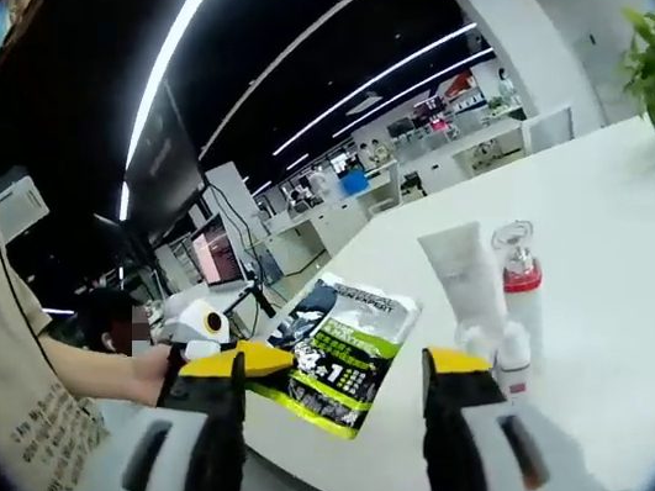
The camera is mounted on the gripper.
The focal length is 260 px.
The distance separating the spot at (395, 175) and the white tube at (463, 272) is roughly 2.2 metres.
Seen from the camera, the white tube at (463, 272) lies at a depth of 0.2 metres.
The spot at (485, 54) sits 3.5 metres from the camera.
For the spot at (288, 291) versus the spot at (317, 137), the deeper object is the spot at (317, 137).
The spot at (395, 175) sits 2.3 metres from the camera.
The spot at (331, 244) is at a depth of 3.3 metres.
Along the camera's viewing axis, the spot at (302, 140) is 5.3 metres out.
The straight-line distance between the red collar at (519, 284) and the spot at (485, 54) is 6.1 metres.
